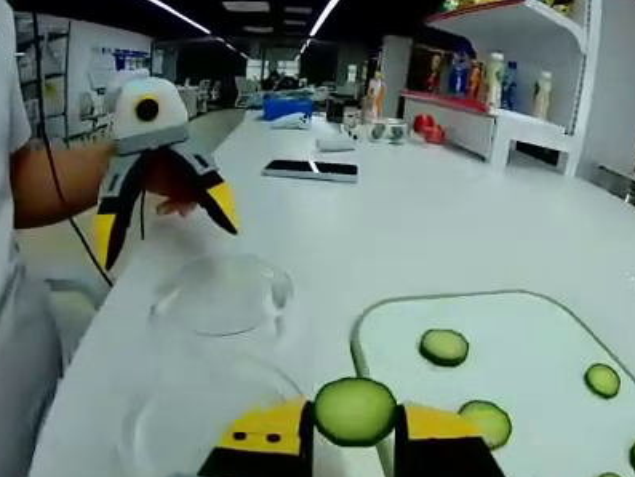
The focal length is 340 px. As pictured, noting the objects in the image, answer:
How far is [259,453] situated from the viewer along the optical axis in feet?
0.234

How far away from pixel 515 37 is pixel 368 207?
1.076 metres

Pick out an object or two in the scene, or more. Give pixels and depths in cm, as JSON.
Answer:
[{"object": "round green cucumber slice", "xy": [355, 410], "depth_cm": 10.8}, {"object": "pale green-rimmed cutting board", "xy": [546, 400], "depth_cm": 15.3}, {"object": "shelf", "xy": [546, 32], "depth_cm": 75.8}, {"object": "white worktop", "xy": [466, 224], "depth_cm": 41.5}]

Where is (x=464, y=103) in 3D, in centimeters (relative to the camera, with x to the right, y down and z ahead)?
(43.9, -41.6, 90.1)

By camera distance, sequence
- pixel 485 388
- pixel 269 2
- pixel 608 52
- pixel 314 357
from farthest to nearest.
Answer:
pixel 269 2
pixel 608 52
pixel 314 357
pixel 485 388

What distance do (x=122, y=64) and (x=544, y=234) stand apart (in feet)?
22.892

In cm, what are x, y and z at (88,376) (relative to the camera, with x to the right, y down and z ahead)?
(-14.9, 8.6, 16.7)

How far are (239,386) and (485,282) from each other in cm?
23.5

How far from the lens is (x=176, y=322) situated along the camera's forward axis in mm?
225

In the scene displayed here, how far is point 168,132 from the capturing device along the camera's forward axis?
27.9 cm

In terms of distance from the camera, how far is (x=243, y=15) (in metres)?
5.298

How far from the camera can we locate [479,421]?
0.143m

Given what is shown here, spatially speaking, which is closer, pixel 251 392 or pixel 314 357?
pixel 251 392

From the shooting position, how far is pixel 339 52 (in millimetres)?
5611

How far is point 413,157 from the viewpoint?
2.602ft

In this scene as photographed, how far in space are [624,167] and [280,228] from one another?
10.681 ft

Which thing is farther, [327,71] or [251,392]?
[327,71]

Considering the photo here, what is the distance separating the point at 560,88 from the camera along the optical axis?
2.706ft
